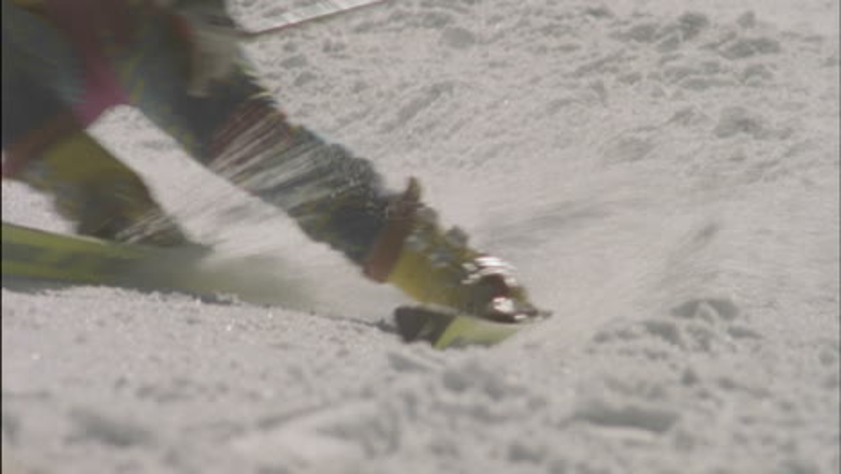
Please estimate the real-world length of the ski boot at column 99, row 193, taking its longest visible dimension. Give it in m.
0.34 metres.
